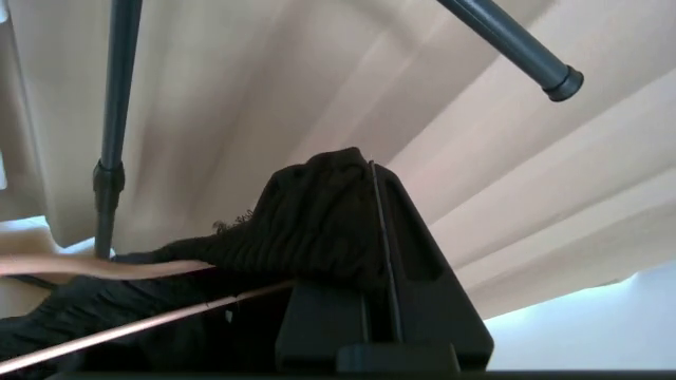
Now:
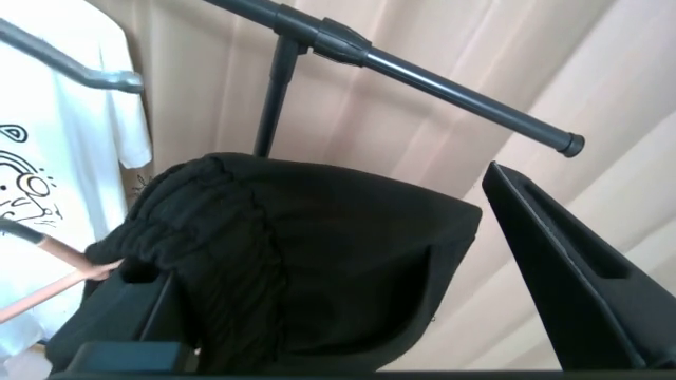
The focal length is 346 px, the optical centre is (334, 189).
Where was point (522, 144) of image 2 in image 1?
[493, 84]
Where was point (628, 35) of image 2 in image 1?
out of view
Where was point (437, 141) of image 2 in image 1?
[396, 63]
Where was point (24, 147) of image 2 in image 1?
out of view
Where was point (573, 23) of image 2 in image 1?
out of view
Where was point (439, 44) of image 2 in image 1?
out of view
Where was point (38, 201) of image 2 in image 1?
out of view
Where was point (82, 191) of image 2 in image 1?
out of view
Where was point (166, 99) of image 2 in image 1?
out of view
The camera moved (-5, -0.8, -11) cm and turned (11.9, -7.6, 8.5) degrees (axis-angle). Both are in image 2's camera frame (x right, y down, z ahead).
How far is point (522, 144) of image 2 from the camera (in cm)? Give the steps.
Match in image 1: (493, 84)
Lens distortion: small
With the camera's turn undone = (493, 84) rotated by (-11.9, 7.6, -8.5) degrees = (530, 128)
Disparity in y = 128 - 144 = -16 px
Pixels from centre = 128 - 189 = -61 px
Depth = (focal length · move down - pixels from centre · move ahead) / disparity = (346 · (-0.8) - (-61) · (-11)) / (-16) = (-276.8 - 671) / (-16) = -947.8 / (-16) = 59.2 cm
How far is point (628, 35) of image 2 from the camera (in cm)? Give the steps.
Match in image 1: out of view, so can't triangulate
Depth ≈ 47.2 cm
